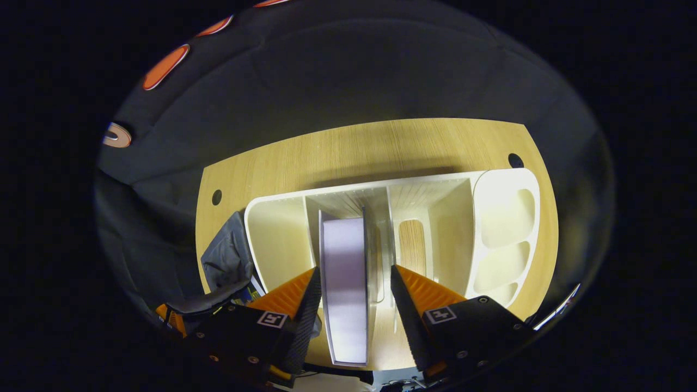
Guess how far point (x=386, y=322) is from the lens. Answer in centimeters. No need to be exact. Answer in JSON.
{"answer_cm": 27}

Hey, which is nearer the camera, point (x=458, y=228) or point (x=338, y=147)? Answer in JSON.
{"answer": "point (x=458, y=228)"}

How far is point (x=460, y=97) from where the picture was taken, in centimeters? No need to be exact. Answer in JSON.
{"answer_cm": 24}

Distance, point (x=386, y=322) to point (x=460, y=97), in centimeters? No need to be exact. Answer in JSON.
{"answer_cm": 55}

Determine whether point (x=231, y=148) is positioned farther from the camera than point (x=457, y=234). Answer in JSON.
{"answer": true}

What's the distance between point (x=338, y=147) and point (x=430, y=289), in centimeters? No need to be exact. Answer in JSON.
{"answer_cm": 36}

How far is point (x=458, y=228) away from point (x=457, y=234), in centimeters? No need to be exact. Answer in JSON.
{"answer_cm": 1}

